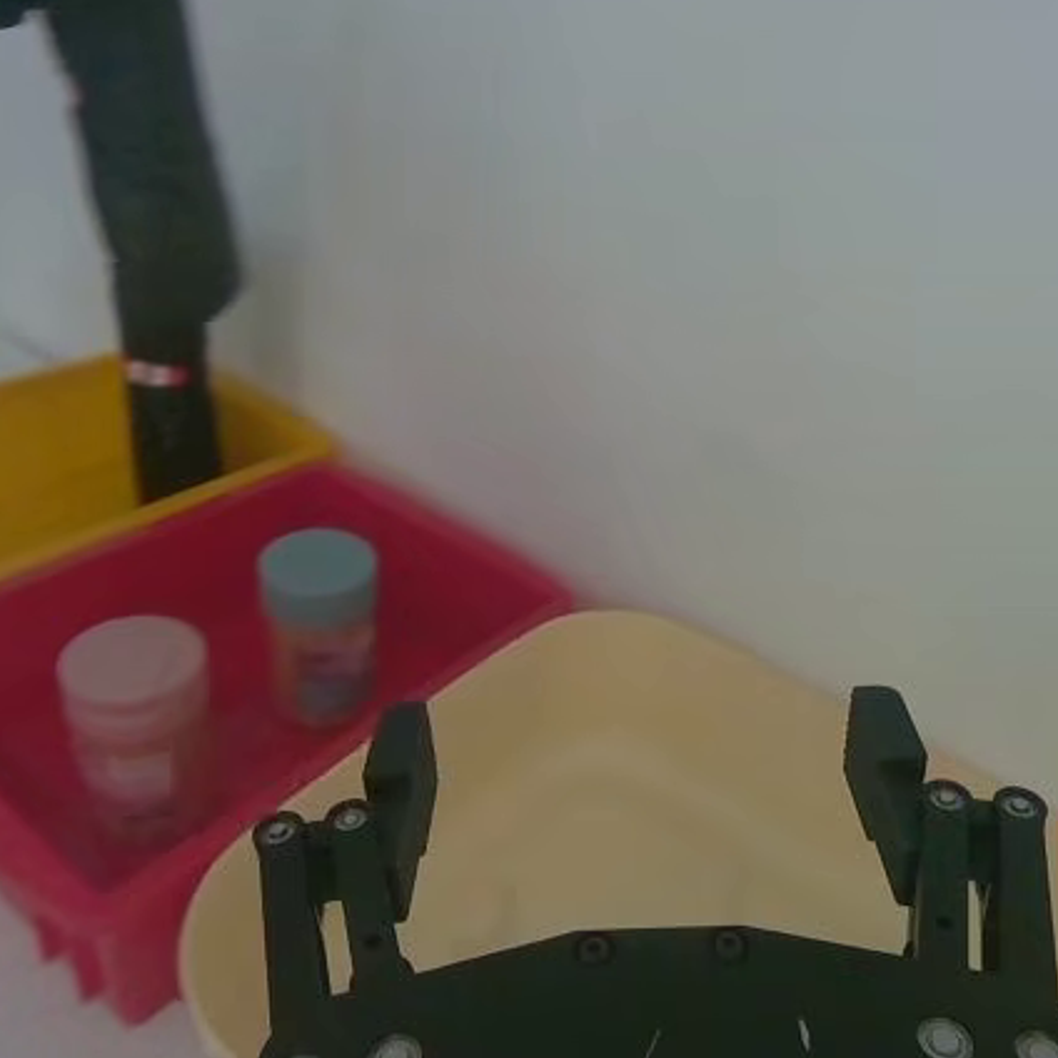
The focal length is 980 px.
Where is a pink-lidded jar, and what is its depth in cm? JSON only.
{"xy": [133, 677], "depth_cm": 34.8}
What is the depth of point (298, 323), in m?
0.539
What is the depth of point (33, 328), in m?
0.736
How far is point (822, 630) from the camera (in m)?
0.405
